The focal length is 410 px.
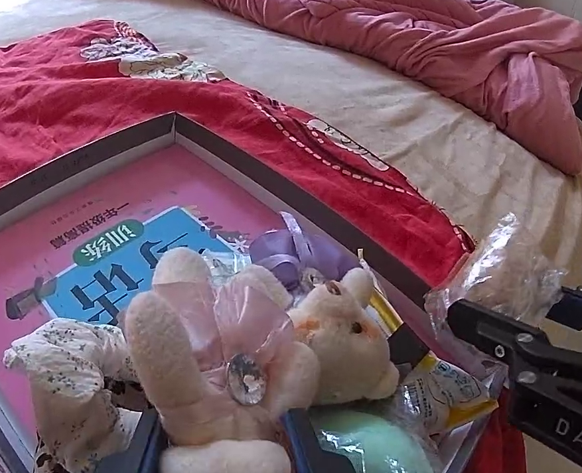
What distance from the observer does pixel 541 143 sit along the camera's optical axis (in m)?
0.530

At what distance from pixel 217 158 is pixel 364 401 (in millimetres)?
213

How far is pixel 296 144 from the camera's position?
349 mm

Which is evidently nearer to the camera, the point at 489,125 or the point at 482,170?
the point at 482,170

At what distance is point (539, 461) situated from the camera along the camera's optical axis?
0.239 meters

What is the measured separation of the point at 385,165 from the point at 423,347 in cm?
20.4

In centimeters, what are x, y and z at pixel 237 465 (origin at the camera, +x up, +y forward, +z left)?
(-5.4, 8.6, 1.2)

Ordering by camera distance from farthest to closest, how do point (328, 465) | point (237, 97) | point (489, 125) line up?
point (489, 125)
point (237, 97)
point (328, 465)

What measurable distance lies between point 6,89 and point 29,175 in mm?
204

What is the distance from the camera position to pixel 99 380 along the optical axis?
108 mm

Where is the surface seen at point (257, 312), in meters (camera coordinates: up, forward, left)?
(-0.022, 0.116, 0.010)

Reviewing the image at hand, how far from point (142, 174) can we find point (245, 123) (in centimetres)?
11.2

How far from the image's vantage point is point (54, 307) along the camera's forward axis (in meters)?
0.200

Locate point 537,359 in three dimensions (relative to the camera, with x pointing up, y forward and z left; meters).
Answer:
(-0.039, 0.127, -0.094)

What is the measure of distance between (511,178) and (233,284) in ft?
1.471

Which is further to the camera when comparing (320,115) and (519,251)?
(320,115)

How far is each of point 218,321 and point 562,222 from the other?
46.9cm

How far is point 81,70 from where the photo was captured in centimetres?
39.6

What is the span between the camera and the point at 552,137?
52.1 centimetres

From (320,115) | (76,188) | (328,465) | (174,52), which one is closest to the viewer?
(328,465)

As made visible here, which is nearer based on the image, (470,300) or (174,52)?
(470,300)

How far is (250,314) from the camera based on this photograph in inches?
4.54

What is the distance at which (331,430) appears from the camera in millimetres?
145
